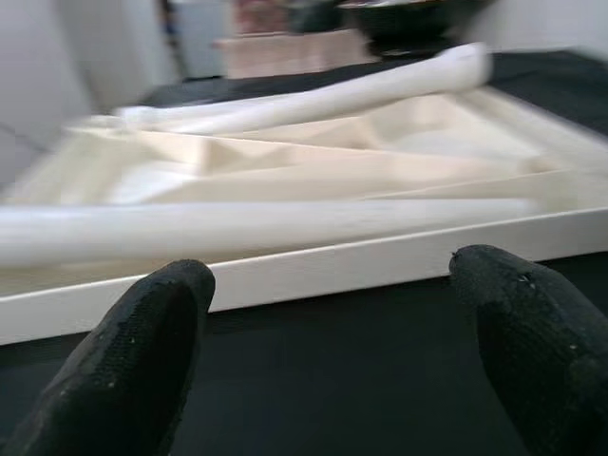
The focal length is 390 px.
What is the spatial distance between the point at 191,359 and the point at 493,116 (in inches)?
14.57

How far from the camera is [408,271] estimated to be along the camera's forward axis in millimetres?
195

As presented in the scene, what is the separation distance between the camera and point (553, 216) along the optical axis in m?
0.180

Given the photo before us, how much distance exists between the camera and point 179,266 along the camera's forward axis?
0.296 feet

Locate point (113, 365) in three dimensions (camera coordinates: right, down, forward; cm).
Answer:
(-3.1, 2.1, 6.0)

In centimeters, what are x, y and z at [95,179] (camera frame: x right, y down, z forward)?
(-19.0, -4.5, 33.4)

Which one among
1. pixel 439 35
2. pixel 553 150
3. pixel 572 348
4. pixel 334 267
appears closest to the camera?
pixel 572 348

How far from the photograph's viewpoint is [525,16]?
903 millimetres

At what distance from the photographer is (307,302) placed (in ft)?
0.698

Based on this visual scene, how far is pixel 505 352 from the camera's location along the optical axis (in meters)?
0.075

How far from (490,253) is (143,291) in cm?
7.5

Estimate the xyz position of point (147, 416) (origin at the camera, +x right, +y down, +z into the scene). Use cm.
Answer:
(-2.7, 3.1, 6.4)

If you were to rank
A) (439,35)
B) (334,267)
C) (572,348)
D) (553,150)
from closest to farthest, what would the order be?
(572,348) < (334,267) < (553,150) < (439,35)

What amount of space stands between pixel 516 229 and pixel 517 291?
123mm

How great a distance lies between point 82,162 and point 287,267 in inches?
10.06

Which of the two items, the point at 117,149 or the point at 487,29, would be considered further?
the point at 487,29

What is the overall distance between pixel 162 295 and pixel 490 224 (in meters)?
0.156

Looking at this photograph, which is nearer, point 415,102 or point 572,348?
point 572,348

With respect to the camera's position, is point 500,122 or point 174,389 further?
point 500,122

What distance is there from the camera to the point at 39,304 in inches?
7.05

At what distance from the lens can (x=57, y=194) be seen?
0.298m

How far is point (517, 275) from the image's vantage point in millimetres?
75

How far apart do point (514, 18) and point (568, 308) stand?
3.715 feet
